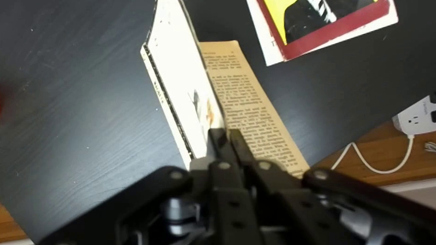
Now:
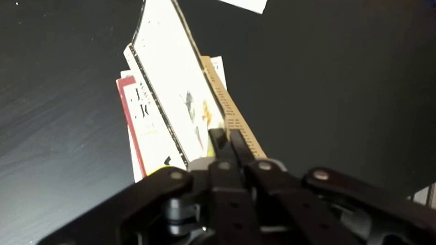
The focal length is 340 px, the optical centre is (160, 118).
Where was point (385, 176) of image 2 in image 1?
out of view
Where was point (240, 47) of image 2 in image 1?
out of view
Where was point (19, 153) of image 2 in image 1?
[122, 24]
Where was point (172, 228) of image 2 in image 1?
moved
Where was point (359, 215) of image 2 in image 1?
on the gripper
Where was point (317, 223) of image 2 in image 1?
on the gripper
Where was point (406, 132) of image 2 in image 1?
out of view
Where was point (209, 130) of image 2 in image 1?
moved
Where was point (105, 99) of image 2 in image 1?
out of view
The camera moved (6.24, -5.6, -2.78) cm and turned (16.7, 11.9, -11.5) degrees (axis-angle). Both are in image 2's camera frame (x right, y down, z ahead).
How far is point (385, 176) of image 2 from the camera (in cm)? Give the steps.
Same point in image 1: out of view, so can't triangulate
Estimated depth ≈ 44.3 cm
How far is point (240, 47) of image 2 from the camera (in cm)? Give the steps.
Same point in image 1: out of view, so can't triangulate
Estimated depth ≈ 46.2 cm
